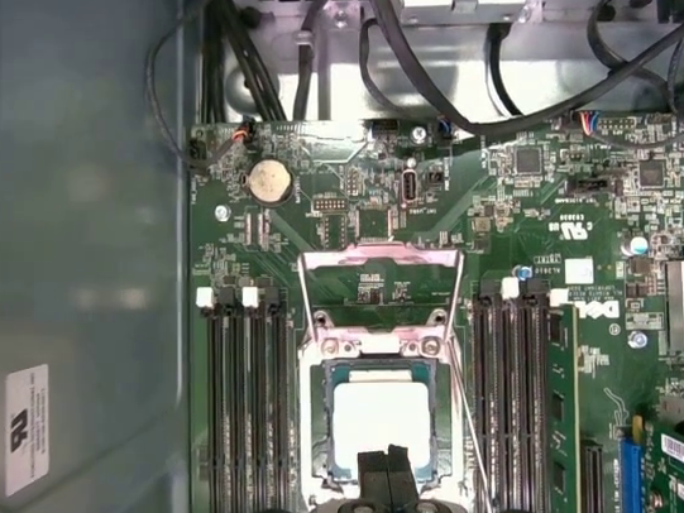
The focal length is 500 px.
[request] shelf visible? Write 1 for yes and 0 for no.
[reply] 0
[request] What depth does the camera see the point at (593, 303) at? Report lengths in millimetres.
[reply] 231
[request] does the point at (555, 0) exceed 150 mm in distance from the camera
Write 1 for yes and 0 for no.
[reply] 1
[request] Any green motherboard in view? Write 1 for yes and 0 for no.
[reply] 1
